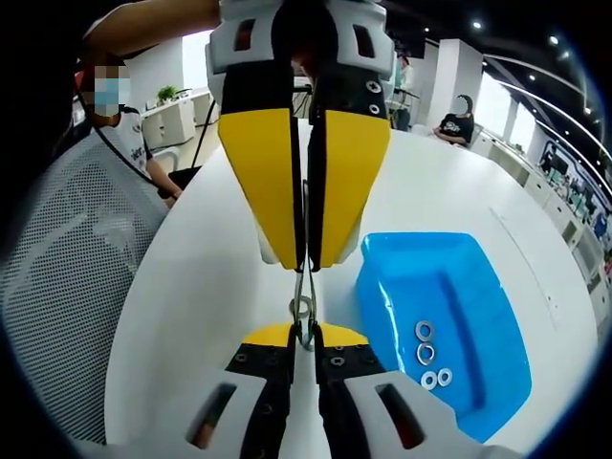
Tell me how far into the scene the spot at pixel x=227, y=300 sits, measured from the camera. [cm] That's 15.0 cm.
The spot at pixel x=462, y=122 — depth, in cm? 141.5 cm from the camera.
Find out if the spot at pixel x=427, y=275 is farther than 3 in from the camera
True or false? True.
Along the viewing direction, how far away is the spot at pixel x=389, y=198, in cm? It's about 27.1 cm away.
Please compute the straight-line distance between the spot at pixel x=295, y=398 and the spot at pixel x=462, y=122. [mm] approx 2452 mm
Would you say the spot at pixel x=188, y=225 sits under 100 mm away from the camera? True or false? False.
